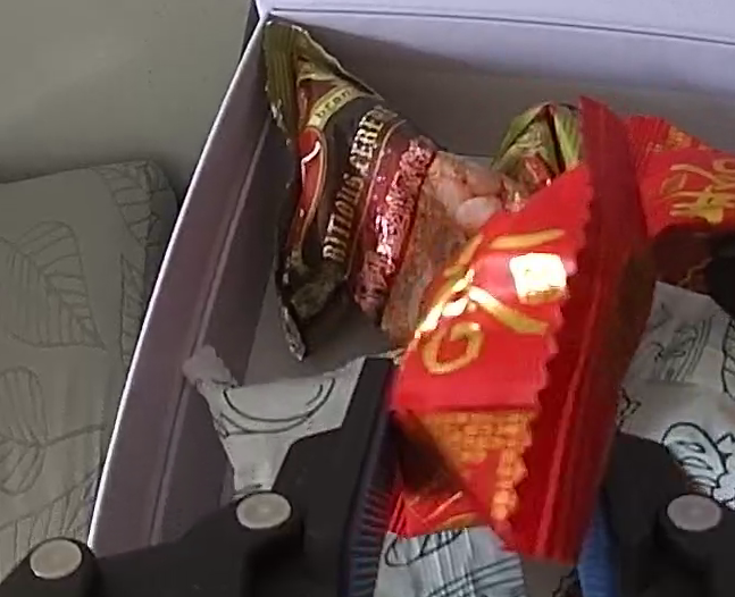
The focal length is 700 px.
<question>Depth comparison between the spot at (239,331) and the spot at (729,376): which is farther?</question>
<answer>spot at (239,331)</answer>
<question>Depth comparison between the spot at (477,80) and the spot at (225,309): which is farther?</question>
<answer>spot at (477,80)</answer>
<question>Depth comparison between the spot at (377,266) and the spot at (533,69): which is farther?</question>
<answer>spot at (533,69)</answer>
<question>What's the camera depth reading for the spot at (316,24)? Use millimetres.</question>
<answer>175</answer>
<question>Find the real distance, not the image one, between the spot at (729,376) and the spot at (239,331). Use millimetres.</question>
<answer>110</answer>
<question>How far apart, point to point, are the spot at (377,266) and the spot at (225,309)? Use millimetres.</question>
<answer>37</answer>
<question>What's the straight distance from the spot at (533,69) over to the spot at (477,80)? Use millimetres.</question>
<answer>16</answer>
